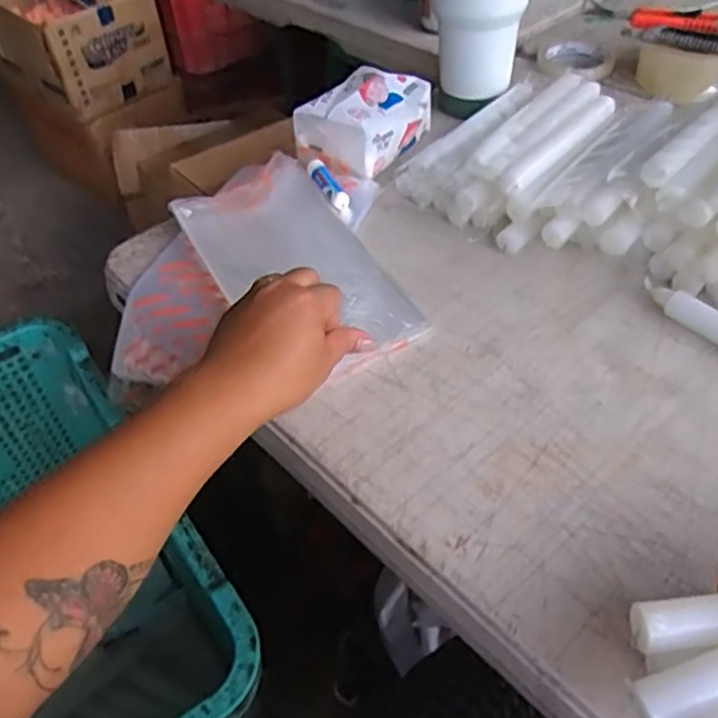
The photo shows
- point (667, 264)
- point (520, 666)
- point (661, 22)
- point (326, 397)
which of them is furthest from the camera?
point (661, 22)

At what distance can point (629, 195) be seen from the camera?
0.547 meters

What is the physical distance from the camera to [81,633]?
33.9 centimetres

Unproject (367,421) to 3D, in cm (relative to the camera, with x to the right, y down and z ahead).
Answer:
(0.6, 4.3, 48.0)

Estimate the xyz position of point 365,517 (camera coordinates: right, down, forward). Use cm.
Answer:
(0.4, 10.1, 44.1)

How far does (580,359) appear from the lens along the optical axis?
1.670 feet

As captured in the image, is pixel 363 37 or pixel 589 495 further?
pixel 363 37

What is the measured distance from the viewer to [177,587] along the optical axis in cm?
85.3

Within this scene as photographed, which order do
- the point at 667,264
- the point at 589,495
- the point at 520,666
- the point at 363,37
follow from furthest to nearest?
the point at 363,37 → the point at 667,264 → the point at 589,495 → the point at 520,666

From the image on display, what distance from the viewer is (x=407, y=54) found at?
3.360 ft

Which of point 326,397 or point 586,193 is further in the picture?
point 586,193

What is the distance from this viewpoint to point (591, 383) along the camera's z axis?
0.493m

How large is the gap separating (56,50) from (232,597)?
1583mm

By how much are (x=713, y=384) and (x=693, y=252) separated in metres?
0.114

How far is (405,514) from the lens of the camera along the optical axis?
0.430 m

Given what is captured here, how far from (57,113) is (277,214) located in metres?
1.524

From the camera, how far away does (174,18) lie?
72.48 inches

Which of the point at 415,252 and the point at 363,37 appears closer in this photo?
the point at 415,252

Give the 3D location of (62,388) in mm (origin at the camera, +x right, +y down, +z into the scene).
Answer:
(-372, 37, 868)

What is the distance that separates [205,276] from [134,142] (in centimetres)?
102.1

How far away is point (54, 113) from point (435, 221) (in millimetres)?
1629

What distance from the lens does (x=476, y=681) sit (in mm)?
524

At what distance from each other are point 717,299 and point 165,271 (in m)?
0.452
